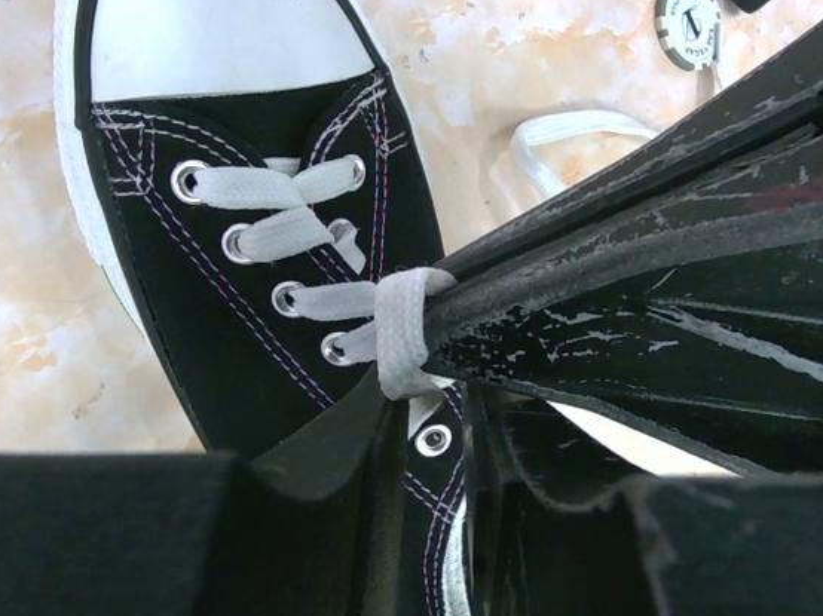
**Question:** A hand reaching in from which edge of the photo is more likely to knock the shoe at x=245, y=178, right or left?
**Answer:** left

**Question:** If you rotated the image a half turn, which side of the smooth white rubber toe cap at x=220, y=15 would the round grey-and-white token at x=688, y=15 be on, right or left?
**Answer:** left

**Question:** A horizontal scan of the image sees the shoe before the round grey-and-white token at x=688, y=15. At which edge, left or right, does the scan finish?
**Answer:** right

**Question:** To place a caption next to the smooth white rubber toe cap at x=220, y=15 outside the gap between the smooth white rubber toe cap at x=220, y=15 and the gripper, should it sit to the left or right of the smooth white rubber toe cap at x=220, y=15?
**Answer:** left

**Question:** Using a heat-style depth colormap where near is light and far is dark, would the shoe or the round grey-and-white token at x=688, y=15 be the darker patch? Answer the shoe or the round grey-and-white token at x=688, y=15.
**Answer:** the round grey-and-white token

**Question:** First claim: the round grey-and-white token at x=688, y=15 is nearer the camera than the smooth white rubber toe cap at x=220, y=15. Second claim: the smooth white rubber toe cap at x=220, y=15 is nearer the camera than the round grey-and-white token at x=688, y=15. Which is false, the second claim or the first claim?
**Answer:** the first claim

